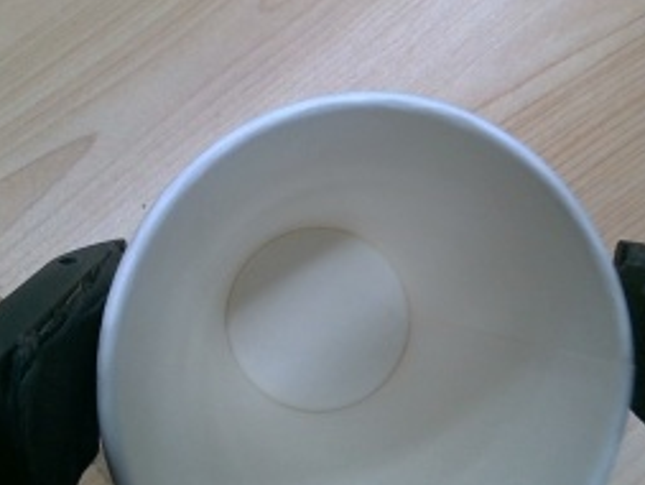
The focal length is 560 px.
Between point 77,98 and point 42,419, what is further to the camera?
point 77,98

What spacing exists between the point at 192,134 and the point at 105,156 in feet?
0.086

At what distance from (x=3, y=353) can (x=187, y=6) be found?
5.33 inches

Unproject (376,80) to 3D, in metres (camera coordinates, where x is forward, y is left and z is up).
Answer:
(0.171, -0.016, 0.049)

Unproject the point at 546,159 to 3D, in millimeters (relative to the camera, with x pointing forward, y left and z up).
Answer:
(174, -70, 26)

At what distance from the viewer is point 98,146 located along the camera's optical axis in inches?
6.39

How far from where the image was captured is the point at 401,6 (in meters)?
0.173

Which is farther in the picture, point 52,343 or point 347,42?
point 347,42

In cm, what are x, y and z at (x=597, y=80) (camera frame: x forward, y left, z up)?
(17.7, -8.7, 5.1)

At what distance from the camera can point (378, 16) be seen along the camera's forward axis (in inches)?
6.78

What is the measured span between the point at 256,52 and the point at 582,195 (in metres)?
0.110

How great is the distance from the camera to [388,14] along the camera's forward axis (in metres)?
0.173

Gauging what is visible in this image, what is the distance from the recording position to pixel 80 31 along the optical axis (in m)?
0.164

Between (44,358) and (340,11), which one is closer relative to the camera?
(44,358)

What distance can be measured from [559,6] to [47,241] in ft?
0.566

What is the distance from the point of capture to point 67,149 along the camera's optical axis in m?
0.162

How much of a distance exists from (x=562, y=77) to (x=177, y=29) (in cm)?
12.0

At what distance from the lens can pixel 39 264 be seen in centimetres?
15.9

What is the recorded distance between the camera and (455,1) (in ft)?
0.573

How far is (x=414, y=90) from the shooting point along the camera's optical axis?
0.172 meters
